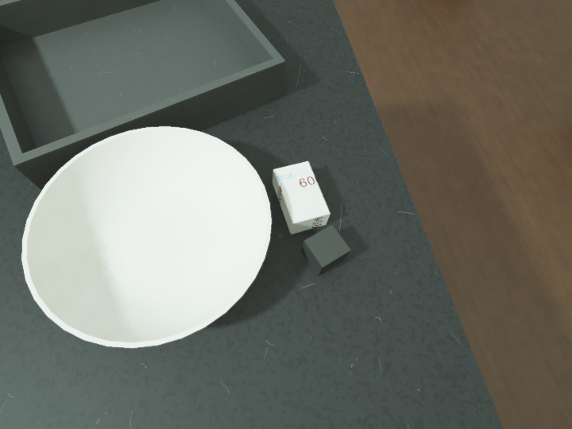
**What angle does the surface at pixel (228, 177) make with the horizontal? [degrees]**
About 49 degrees

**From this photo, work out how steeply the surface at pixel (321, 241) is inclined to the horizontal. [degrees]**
About 0 degrees

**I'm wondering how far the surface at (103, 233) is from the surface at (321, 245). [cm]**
About 18 centimeters

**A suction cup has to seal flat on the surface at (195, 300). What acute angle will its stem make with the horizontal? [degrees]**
About 53 degrees

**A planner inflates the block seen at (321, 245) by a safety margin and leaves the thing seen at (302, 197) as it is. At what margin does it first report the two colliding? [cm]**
About 1 centimeter

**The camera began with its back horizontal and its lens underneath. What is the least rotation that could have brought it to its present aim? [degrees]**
About 26 degrees

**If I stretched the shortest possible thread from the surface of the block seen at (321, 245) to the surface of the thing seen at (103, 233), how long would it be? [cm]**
About 3 centimeters

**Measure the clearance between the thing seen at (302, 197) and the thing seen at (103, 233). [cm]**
About 2 centimeters

